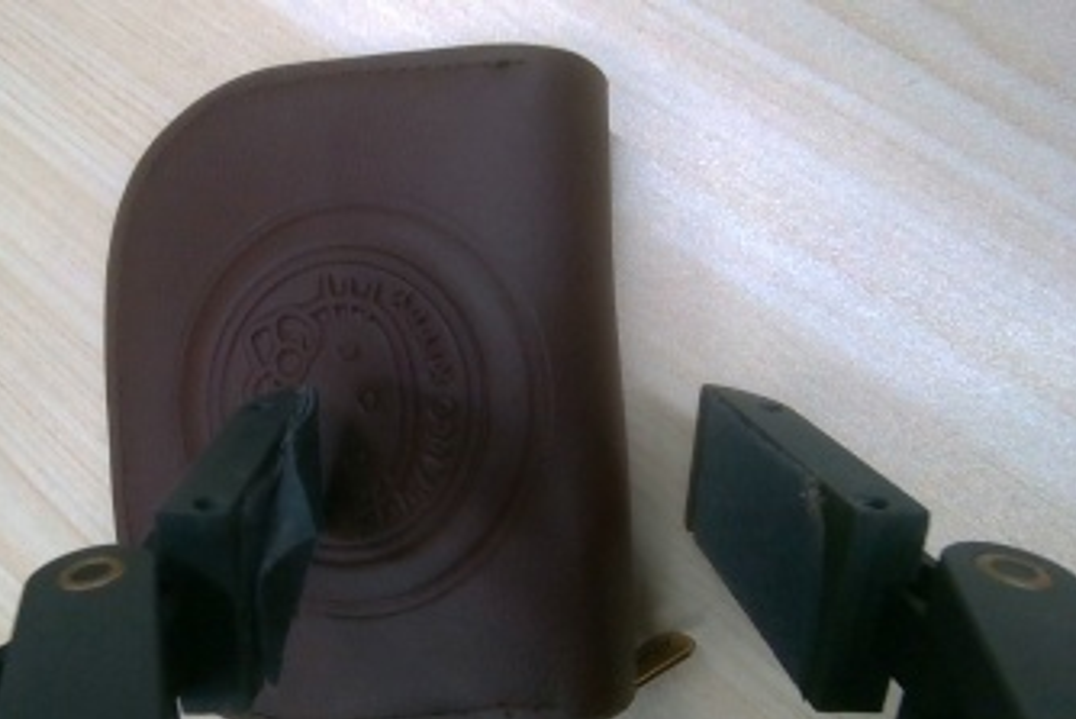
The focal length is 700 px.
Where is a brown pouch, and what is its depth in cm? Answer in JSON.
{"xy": [362, 236], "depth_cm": 11.6}
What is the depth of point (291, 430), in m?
0.085
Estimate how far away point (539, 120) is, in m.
0.109
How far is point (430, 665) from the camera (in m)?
0.115
